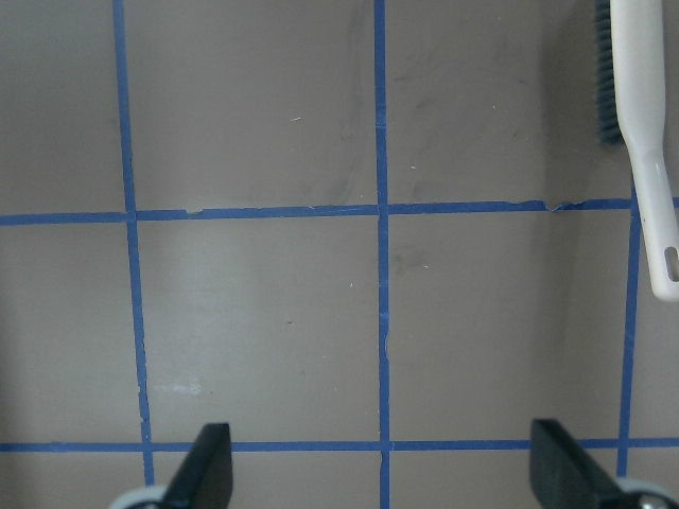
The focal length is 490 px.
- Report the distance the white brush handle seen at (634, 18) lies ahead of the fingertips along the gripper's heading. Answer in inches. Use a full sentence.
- To be level with the white brush handle seen at (634, 18), the gripper must still advance 10.0in.
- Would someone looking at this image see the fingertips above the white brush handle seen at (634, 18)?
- No.
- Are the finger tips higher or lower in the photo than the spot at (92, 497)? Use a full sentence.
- The finger tips are higher in the photo.
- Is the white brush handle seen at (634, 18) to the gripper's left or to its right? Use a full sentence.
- In this image, the white brush handle seen at (634, 18) sits on the gripper's right.
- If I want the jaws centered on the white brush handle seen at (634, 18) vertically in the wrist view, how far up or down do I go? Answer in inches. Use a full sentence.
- In the end effector frame, the vertical misalignment between the approach axis and the white brush handle seen at (634, 18) is 8.7in up.
